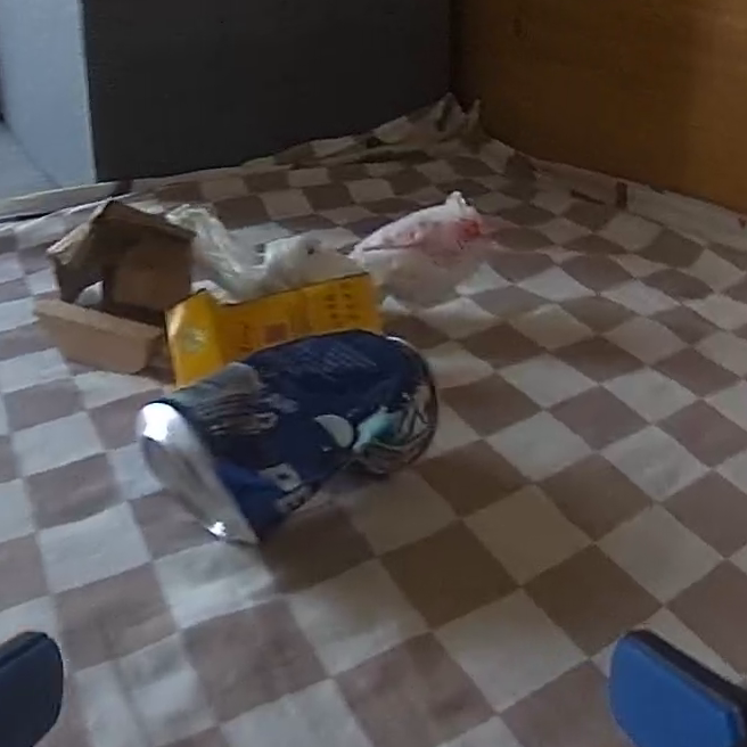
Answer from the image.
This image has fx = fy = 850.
Estimate how far from the lens the blue can at (296,437) is. (in inches)
Answer: 11.3 in.
Estimate how far from the lens the checked cloth at (555,548) is. (in inches)
Answer: 11.9 in.
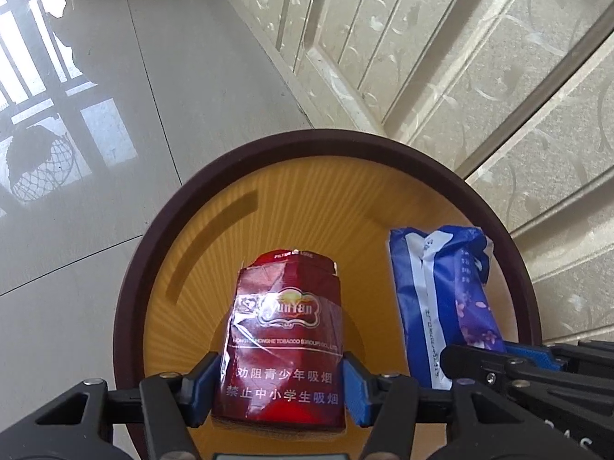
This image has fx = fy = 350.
Estimate how far from the lens the round bin at (142,275) is. (in inches)
Answer: 6.1 in.
Estimate how far from the lens the red cigarette pack at (286,340) is. (in inches)
Answer: 5.3 in.
